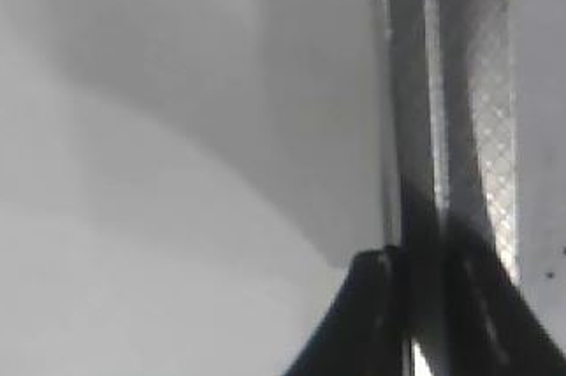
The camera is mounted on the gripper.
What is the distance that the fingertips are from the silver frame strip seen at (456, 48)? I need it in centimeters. 4.2
